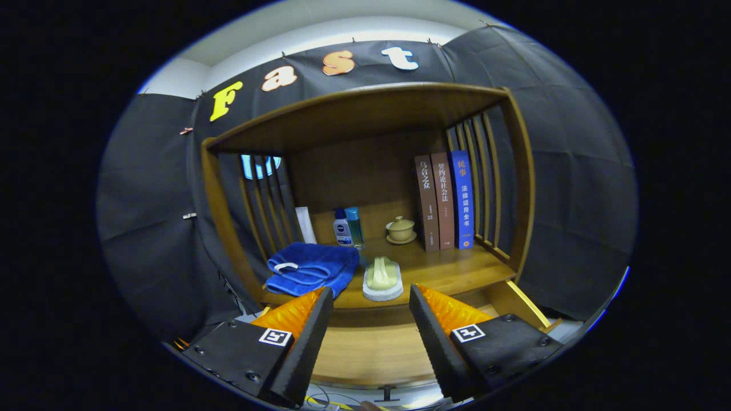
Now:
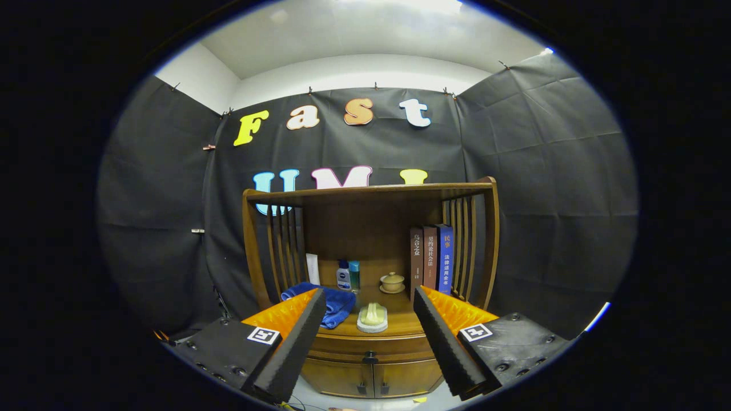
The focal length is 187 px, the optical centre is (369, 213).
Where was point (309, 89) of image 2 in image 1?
[282, 54]
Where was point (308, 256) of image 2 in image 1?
[298, 210]
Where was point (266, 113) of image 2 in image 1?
[239, 83]
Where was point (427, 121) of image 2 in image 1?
[414, 64]
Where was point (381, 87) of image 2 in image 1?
[359, 41]
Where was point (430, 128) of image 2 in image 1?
[419, 71]
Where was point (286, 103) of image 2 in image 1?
[259, 70]
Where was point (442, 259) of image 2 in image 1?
[459, 192]
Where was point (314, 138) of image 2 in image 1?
[294, 93]
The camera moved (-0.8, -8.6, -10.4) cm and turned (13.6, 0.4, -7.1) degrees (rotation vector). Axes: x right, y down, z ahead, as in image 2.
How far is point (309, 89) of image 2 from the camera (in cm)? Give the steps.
Match in image 1: (282, 54)
Lens distortion: too large to triangulate
Estimated depth ≈ 113.2 cm
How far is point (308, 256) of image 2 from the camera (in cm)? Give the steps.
Match in image 1: (298, 210)
Lens distortion: too large to triangulate
Estimated depth ≈ 62.0 cm
